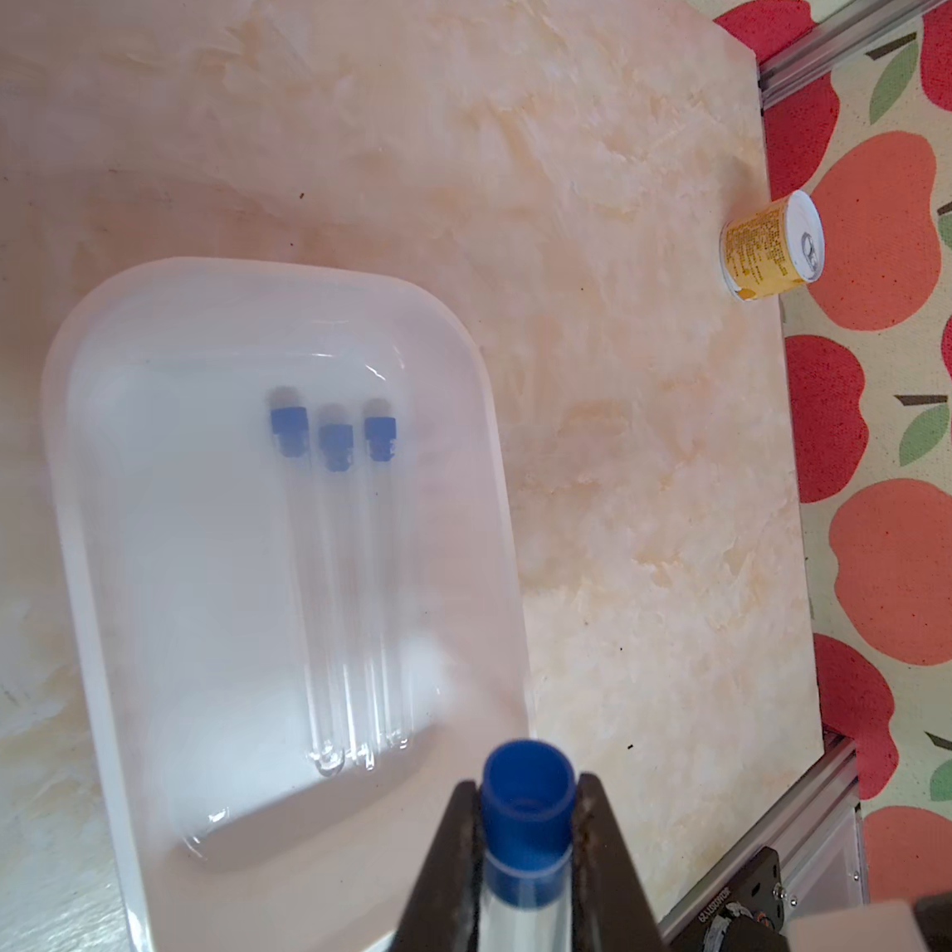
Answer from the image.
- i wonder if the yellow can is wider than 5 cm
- yes
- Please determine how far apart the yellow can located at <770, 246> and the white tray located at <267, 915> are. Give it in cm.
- 55.8 cm
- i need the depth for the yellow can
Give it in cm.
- 49.0 cm
